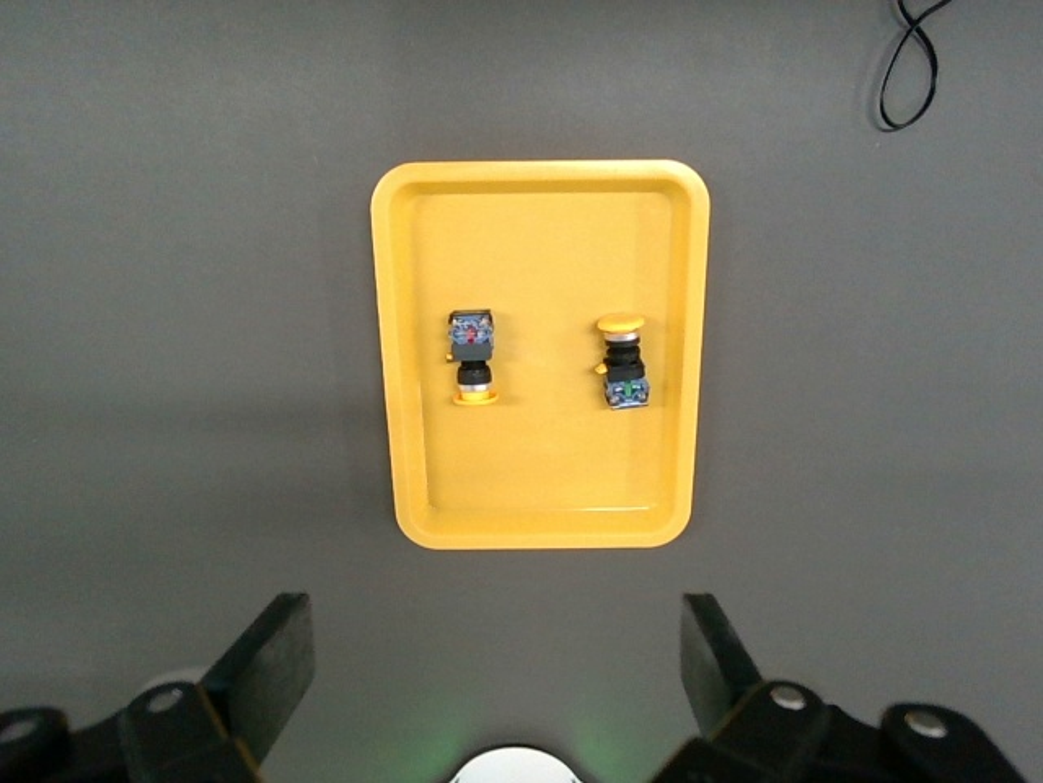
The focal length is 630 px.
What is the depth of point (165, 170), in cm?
51.2
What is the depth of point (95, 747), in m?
0.103
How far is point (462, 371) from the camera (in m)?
0.526
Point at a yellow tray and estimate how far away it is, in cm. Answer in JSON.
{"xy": [556, 245], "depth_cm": 52.3}
